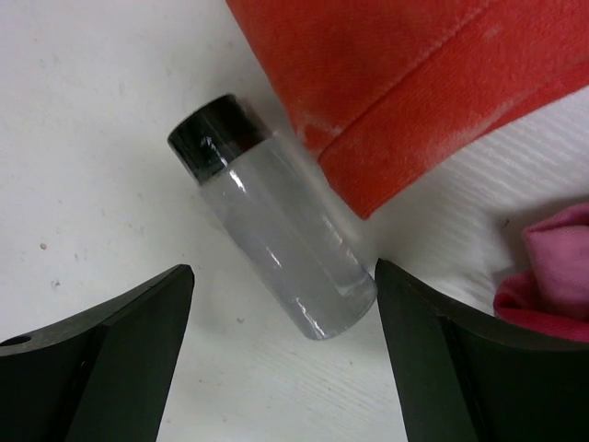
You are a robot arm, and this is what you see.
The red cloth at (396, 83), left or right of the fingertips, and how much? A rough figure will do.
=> Right: 3 centimeters.
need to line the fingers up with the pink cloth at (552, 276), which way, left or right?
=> Right.
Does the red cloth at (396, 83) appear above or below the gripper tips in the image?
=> Above.
